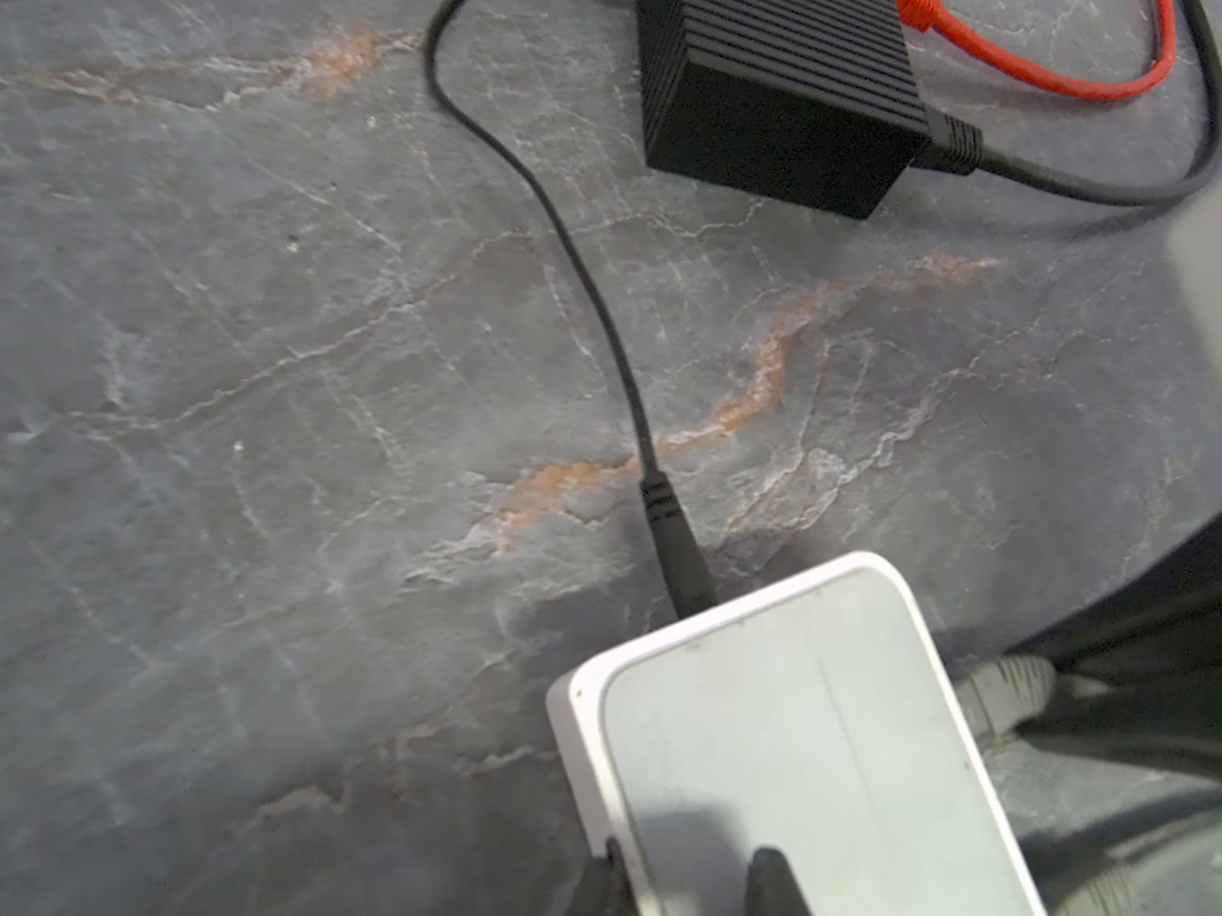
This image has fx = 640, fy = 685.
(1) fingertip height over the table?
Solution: The tips are 22 millimeters up.
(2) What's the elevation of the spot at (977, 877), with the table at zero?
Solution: It's 23 millimeters up.
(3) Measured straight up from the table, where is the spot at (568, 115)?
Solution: It's 0 millimeters up.
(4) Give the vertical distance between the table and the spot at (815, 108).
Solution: It's 26 millimeters up.
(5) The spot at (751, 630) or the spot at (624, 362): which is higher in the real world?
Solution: The spot at (751, 630) is higher.
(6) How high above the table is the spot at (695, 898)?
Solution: Its height is 23 millimeters.
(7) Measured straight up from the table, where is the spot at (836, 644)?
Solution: It's 23 millimeters up.
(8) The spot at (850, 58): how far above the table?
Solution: Its height is 27 millimeters.
